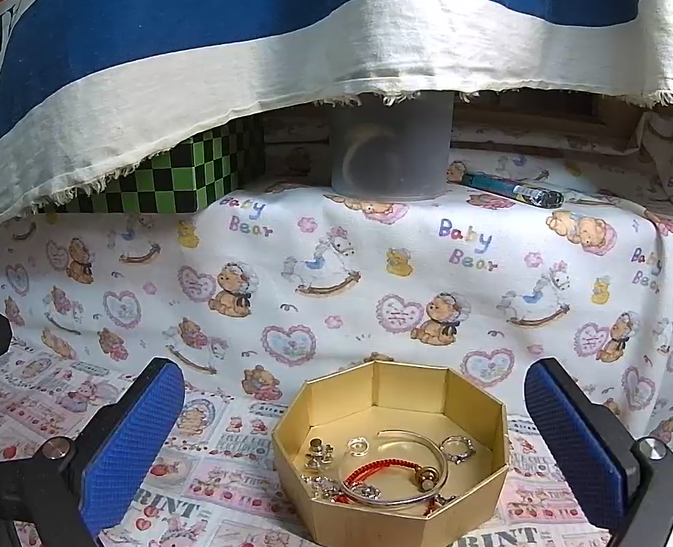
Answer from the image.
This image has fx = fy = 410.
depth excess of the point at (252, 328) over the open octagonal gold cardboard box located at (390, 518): 11.8 centimetres
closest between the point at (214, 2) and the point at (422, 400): the point at (214, 2)
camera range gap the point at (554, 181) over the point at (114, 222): 4.2 centimetres
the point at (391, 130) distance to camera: 22.6 centimetres
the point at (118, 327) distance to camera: 28.5 centimetres
